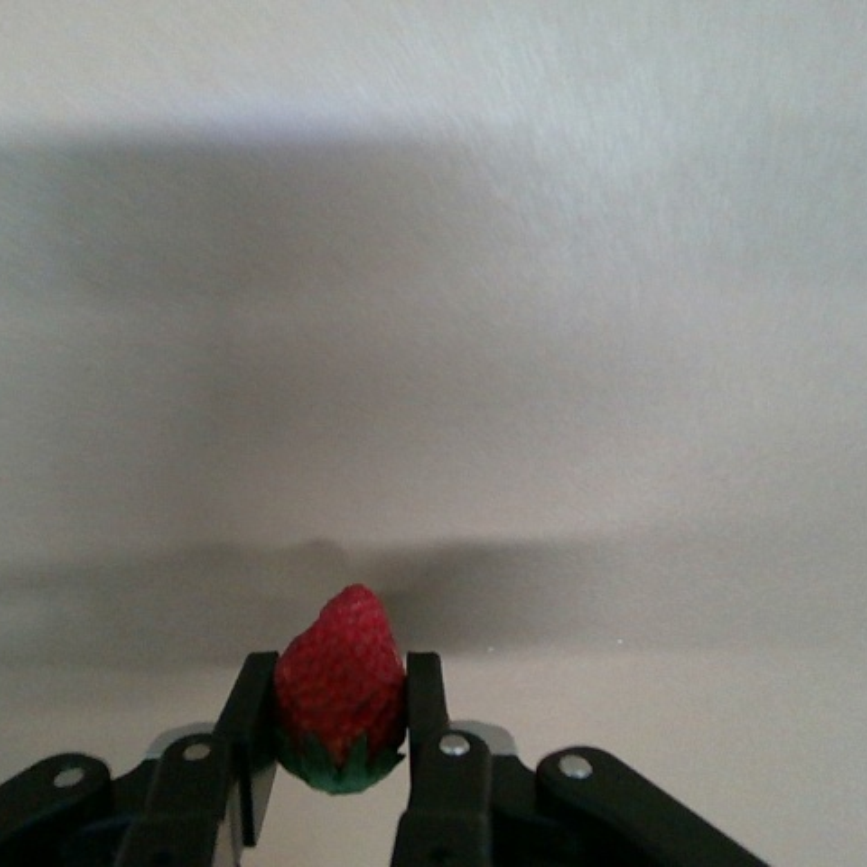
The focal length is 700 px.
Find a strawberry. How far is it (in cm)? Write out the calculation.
Location: (342, 681)
Opposite edges: (336, 595), (344, 794)
Apparent size = √((344 − 336)² + (794 − 595)²) = 199 px
Actual size ≈ 3.9 cm
Distance from the camera = focal length × actual size ÷ apparent size = 700 × 3.9 ÷ 199 = 13.7 cm
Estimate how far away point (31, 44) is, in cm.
13.2
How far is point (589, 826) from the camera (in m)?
0.097
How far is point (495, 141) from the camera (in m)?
0.139
